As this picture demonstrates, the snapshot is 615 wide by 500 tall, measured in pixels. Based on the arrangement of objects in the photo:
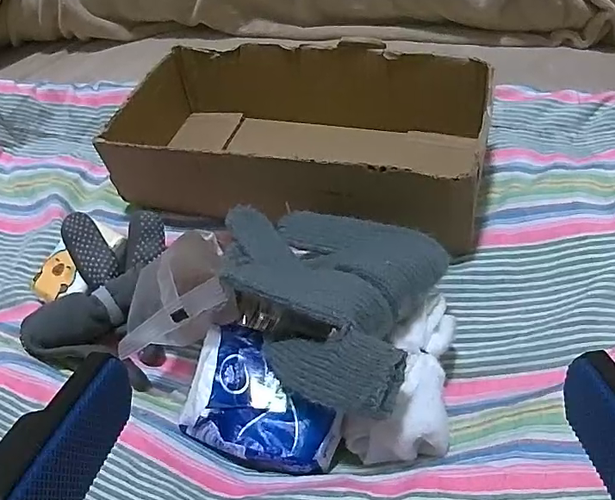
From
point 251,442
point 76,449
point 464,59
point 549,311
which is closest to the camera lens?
point 76,449

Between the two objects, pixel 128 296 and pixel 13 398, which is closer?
pixel 13 398

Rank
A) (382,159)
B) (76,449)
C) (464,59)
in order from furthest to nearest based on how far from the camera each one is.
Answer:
(382,159) > (464,59) > (76,449)

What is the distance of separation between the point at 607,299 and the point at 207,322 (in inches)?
8.58

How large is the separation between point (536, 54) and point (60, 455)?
553 mm

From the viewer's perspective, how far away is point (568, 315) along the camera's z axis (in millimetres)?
267

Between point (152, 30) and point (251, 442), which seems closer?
point (251, 442)

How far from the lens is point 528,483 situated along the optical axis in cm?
18.1

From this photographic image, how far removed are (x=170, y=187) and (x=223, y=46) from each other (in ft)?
0.973

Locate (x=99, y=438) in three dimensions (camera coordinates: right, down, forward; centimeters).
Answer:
(-4.3, 4.0, 10.0)

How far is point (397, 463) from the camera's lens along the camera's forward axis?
0.717ft

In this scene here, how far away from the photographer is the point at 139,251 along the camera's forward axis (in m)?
0.323

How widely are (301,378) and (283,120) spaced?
0.263 m

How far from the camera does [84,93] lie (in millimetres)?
493

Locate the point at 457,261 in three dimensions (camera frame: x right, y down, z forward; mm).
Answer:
(89, 8, 306)

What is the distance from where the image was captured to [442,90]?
35.4 centimetres

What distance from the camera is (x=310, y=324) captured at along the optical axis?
22.1 centimetres

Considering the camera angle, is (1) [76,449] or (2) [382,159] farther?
(2) [382,159]

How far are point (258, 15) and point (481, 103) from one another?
0.328 metres

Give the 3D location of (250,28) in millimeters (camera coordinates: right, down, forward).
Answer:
(-70, -255, 578)

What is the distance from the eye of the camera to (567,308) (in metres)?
0.271

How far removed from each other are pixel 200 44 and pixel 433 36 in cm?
27.5

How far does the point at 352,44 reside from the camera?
0.355 m
